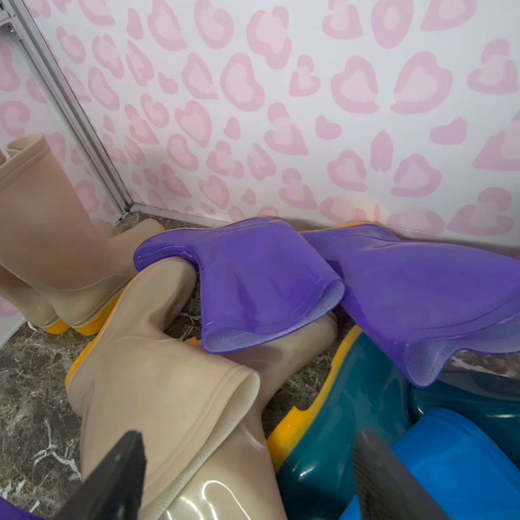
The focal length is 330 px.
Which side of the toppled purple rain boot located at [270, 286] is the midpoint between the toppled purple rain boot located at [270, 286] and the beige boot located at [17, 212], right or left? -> left
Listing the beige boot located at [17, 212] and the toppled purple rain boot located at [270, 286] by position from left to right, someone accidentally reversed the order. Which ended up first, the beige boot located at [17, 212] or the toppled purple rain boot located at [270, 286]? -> the toppled purple rain boot
